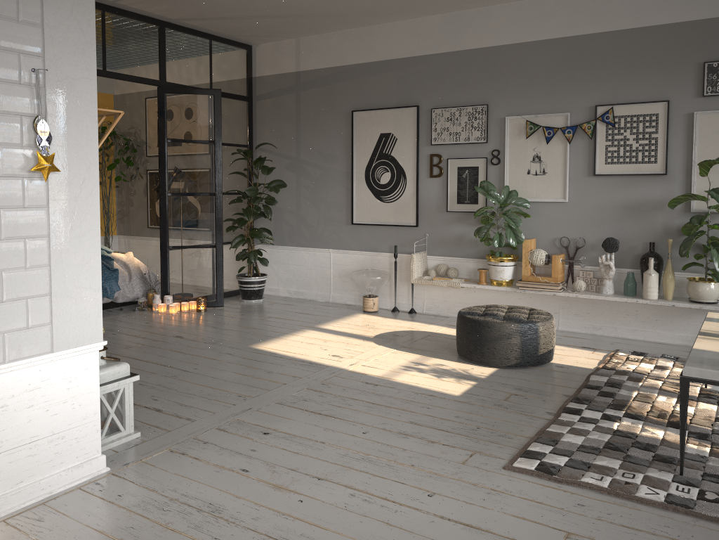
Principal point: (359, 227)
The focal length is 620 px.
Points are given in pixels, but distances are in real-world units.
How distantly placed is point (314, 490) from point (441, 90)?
4453 mm

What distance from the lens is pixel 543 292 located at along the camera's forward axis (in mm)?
5431

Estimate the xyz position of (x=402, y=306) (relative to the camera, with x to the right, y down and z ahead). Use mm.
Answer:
(454, 835, 6536)

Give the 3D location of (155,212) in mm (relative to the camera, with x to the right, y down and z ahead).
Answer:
(-2819, -204, 8586)

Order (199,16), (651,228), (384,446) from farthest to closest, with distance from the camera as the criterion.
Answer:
(199,16) → (651,228) → (384,446)

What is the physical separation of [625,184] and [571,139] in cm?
60

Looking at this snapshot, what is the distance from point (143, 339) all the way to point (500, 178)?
3531mm

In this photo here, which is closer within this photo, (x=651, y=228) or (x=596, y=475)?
(x=596, y=475)

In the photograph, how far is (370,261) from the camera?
675cm

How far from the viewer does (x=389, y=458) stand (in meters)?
2.94

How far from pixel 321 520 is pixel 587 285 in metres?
3.77

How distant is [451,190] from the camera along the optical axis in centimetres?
616

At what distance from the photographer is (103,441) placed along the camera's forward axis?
3.04 meters

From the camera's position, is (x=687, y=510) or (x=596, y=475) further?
(x=596, y=475)

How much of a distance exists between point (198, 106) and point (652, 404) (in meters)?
5.00

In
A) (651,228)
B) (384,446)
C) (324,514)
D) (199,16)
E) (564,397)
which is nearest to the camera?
(324,514)

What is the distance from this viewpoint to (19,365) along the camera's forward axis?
2449 millimetres

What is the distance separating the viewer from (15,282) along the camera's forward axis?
2418 mm

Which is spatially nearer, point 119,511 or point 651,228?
point 119,511

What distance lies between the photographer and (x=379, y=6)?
5.89 meters

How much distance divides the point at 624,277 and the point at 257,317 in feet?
11.2

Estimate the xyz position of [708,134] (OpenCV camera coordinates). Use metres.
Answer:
(2.77, -0.74, 4.93)

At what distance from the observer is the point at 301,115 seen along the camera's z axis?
7.16 m
